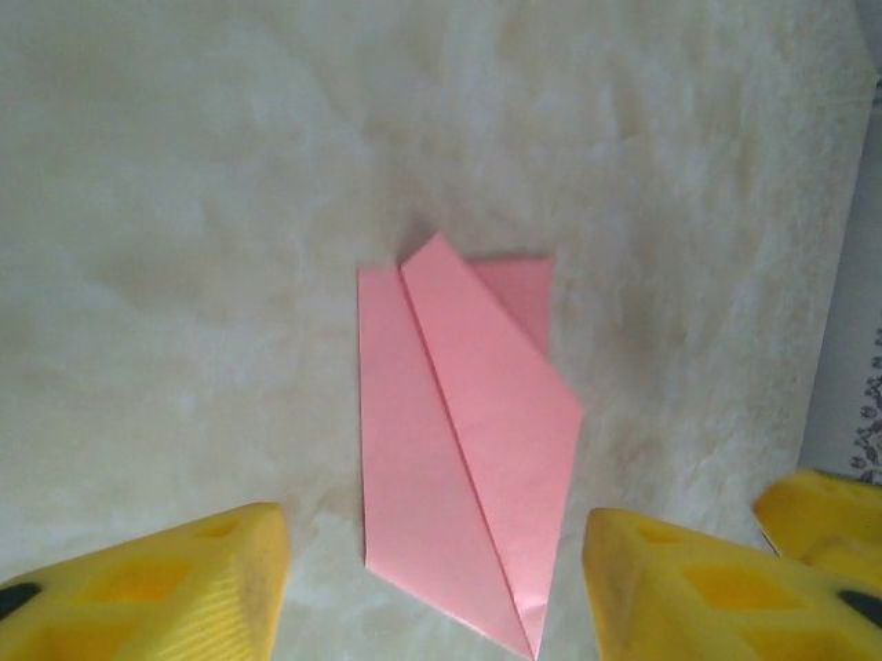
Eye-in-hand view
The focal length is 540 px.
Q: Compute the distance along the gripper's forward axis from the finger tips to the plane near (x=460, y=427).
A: 0.101 m
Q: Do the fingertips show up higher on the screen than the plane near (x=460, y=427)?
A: no
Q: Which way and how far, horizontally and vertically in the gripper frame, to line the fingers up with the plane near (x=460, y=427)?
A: right 0.009 m / down 0.050 m
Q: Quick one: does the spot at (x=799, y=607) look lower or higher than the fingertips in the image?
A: lower
